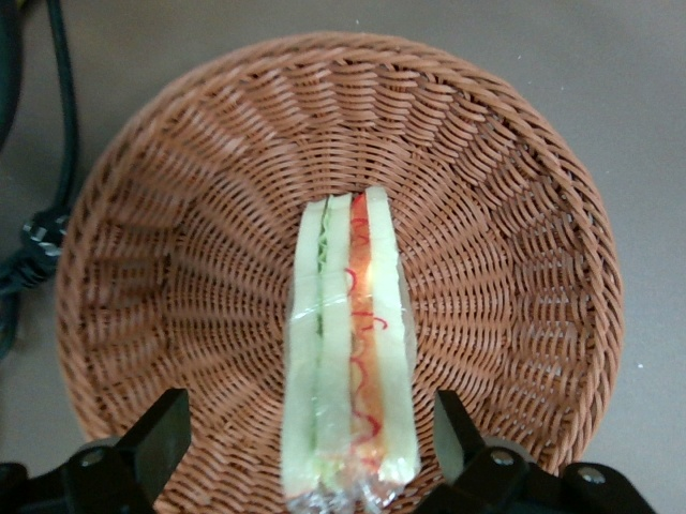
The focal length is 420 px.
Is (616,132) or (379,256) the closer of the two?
(379,256)

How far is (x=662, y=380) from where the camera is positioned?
27.3 centimetres

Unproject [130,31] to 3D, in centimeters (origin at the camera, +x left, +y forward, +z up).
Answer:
(13.4, 25.6, 14.3)

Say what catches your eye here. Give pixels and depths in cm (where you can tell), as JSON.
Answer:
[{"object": "black cable", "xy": [71, 139]}, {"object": "sandwich", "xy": [349, 352], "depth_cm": 16.6}, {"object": "basket", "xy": [513, 214], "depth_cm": 23.7}]

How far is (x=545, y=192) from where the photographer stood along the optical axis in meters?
0.22

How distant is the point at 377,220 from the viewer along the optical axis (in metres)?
0.21

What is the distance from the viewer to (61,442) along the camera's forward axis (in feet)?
0.91

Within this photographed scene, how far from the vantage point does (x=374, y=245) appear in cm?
19.9

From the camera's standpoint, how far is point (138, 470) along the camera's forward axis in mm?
112

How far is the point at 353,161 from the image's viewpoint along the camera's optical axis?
245 mm

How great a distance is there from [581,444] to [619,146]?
0.598 ft

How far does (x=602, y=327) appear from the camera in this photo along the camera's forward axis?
8.23 inches

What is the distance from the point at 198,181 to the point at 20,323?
0.15 metres

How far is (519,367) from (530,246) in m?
0.07

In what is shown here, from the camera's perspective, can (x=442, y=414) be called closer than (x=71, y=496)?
No

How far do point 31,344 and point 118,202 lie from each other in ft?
0.44

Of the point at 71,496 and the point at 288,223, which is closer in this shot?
the point at 71,496

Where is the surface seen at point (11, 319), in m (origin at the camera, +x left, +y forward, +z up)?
(0.214, 0.264, -0.037)
